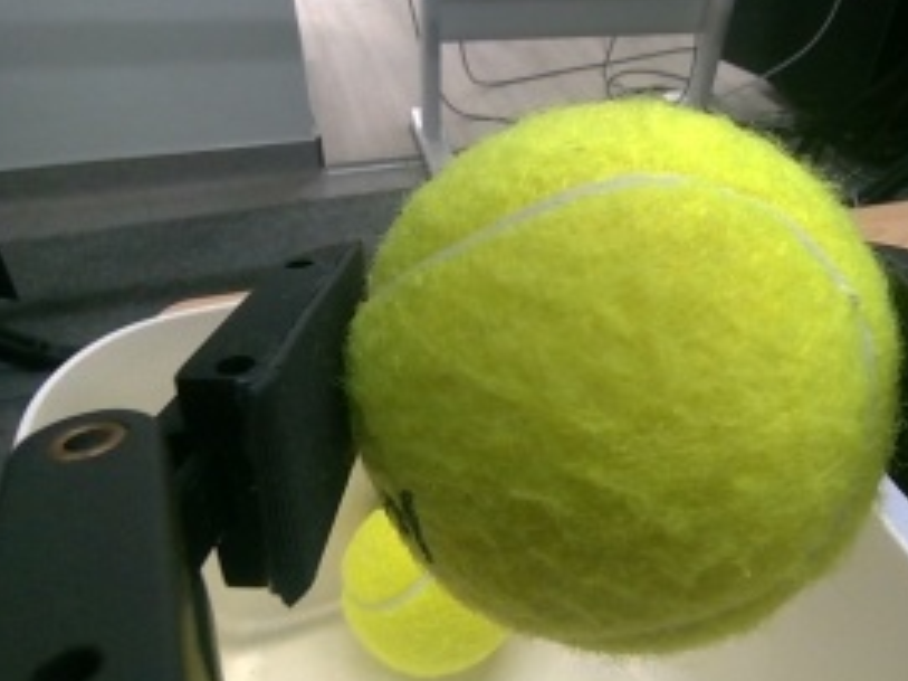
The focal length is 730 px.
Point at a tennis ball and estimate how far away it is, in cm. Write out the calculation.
Location: (427, 635)
Edge pixels: (346, 553), (464, 668)
Apparent span = √((464 - 346)² + (668 - 553)²) = 165 px
Physical span ≈ 5.8 cm
Distance from the camera = focal length × physical span / apparent span = 730 × 5.8 / 165 = 25.7 cm
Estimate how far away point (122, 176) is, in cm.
149.3
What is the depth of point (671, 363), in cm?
7.1
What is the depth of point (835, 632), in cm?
19.0
